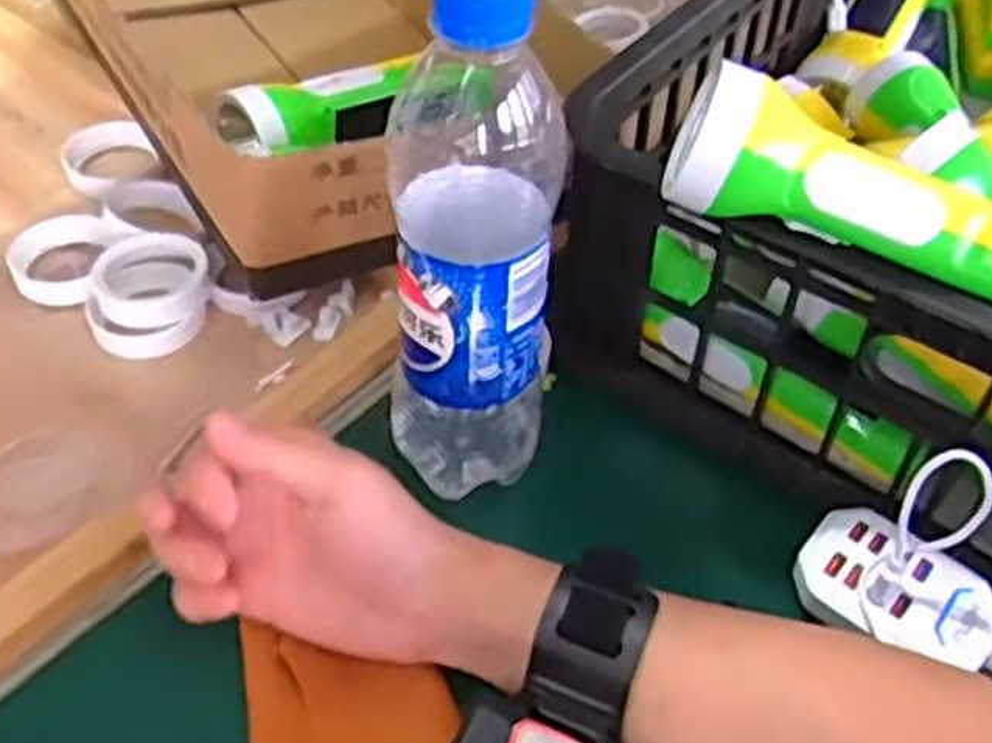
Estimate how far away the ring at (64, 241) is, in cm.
54.7
